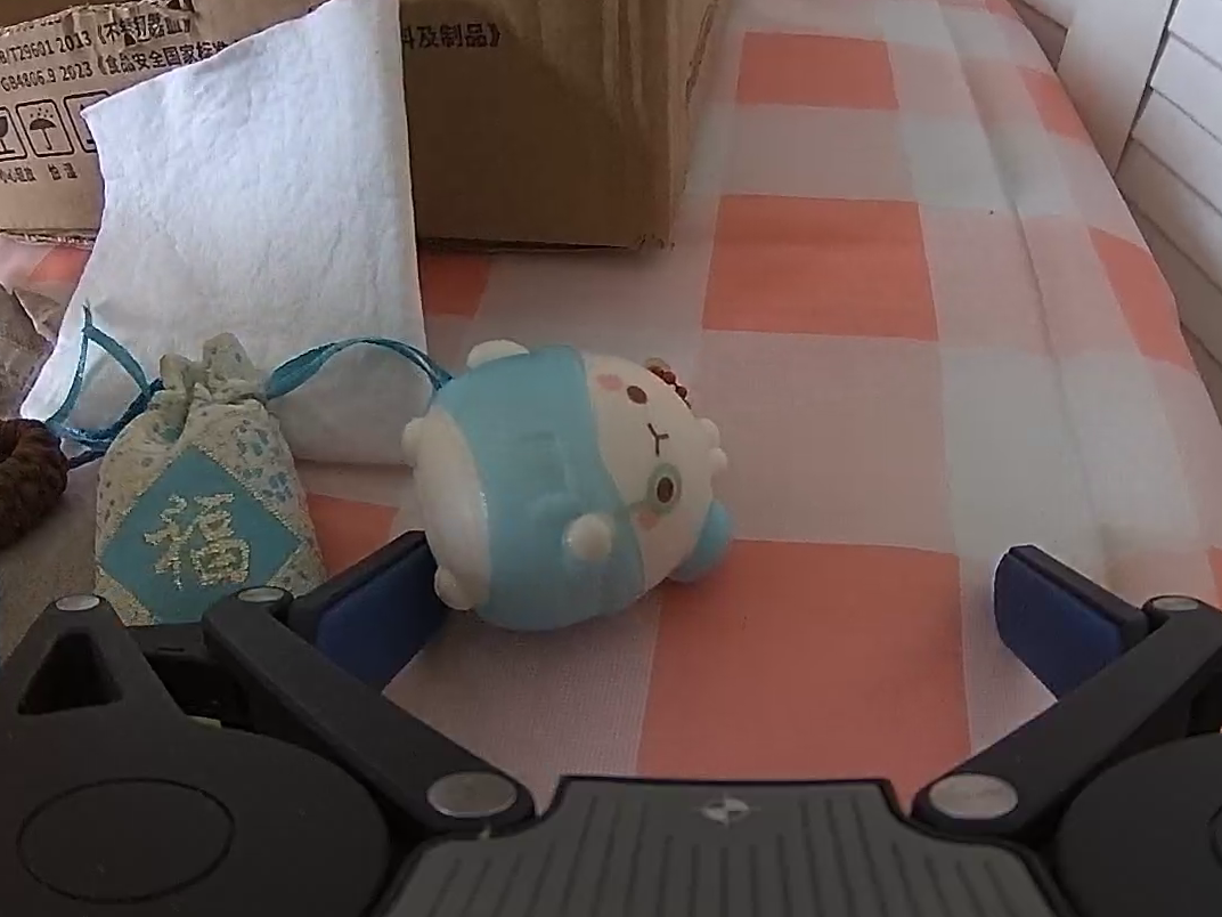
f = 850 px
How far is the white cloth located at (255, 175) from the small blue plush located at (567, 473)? Roughly 11.9 cm in a straight line.
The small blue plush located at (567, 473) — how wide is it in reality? Around 4.6 cm across.
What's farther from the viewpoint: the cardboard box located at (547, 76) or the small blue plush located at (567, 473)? The cardboard box is the more distant one.
